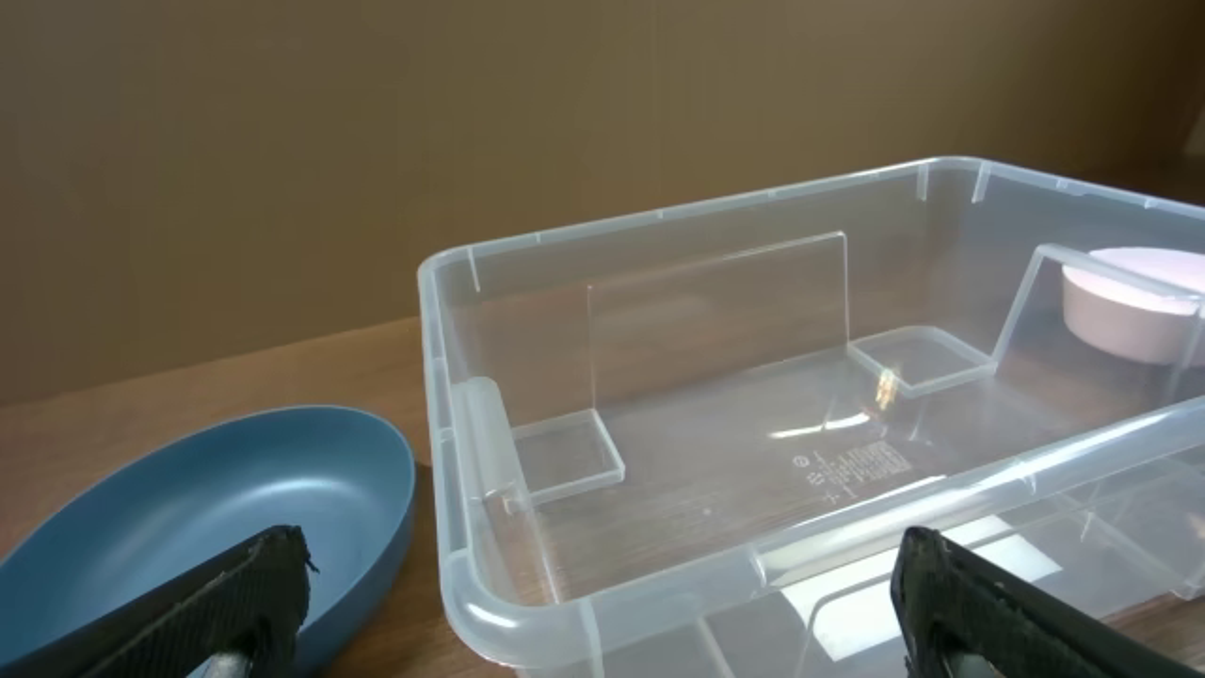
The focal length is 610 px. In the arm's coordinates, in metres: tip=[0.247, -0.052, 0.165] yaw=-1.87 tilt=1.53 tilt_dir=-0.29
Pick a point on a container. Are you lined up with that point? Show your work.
Container: at (755, 377)
Spot straight below the gripper: below the picture
Gap right in the picture ≈ 0.093 m
Gap up in the picture ≈ 0.317 m
Picture right, in the arm's axes = (cos(yaw), sin(yaw)) = (cos(-1.87), sin(-1.87)) = (-0.295, -0.956)
Picture up, in the arm's axes = (-sin(yaw), cos(yaw)) = (0.956, -0.295)
Move = gap right × picture right + gap up × picture up = 0.093 × (-0.295, -0.956) + 0.317 × (0.956, -0.295) = (0.276, -0.182) m
New position = tip + move = (0.247, -0.052) + (0.276, -0.182) = (0.523, -0.234) m
Distance to move = √(0.276² + (-0.182)²) = 0.331 m
Lined up (within 0.02 m)? 0.331 ≥ 0.02, so no
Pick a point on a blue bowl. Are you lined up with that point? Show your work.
Blue bowl: at (307, 468)
Spot straight below the gripper: below the picture
Gap right in the picture ≈ -0.209 m
Gap up in the picture ≈ 0.236 m
Picture right, in the arm's axes = (cos(yaw), sin(yaw)) = (cos(-1.87), sin(-1.87)) = (-0.295, -0.956)
Picture up, in the arm's axes = (-sin(yaw), cos(yaw)) = (0.956, -0.295)
Move = gap right × picture right + gap up × picture up = -0.209 × (-0.295, -0.956) + 0.236 × (0.956, -0.295) = (0.287, 0.130) m
New position = tip + move = (0.247, -0.052) + (0.287, 0.130) = (0.534, 0.078) m
Distance to move = √(0.287² + 0.130²) = 0.315 m
Lined up (within 0.02 m)? 0.315 ≥ 0.02, so no
